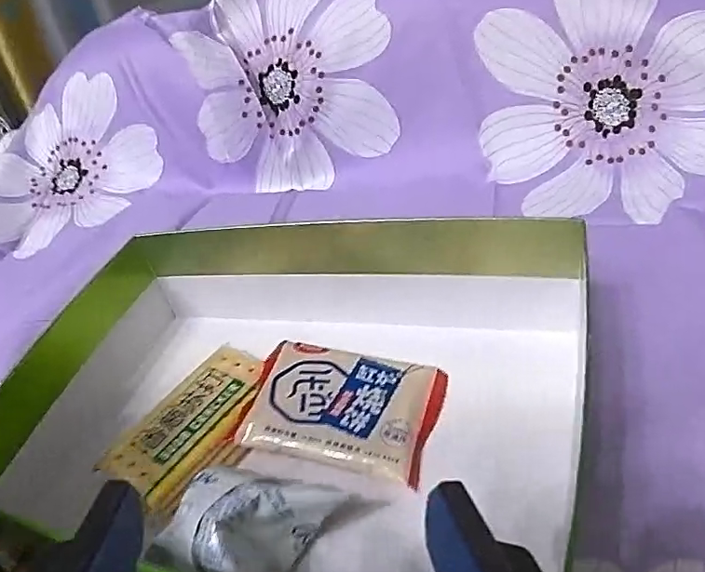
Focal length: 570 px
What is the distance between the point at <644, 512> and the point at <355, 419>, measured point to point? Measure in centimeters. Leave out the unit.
13.8
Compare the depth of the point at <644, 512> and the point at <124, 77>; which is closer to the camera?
point at <644, 512>
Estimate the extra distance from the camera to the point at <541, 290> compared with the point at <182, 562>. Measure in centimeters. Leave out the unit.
9.5
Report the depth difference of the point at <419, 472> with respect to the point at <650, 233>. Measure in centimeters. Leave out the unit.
-9.9
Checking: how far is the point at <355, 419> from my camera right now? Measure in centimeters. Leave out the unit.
25.9
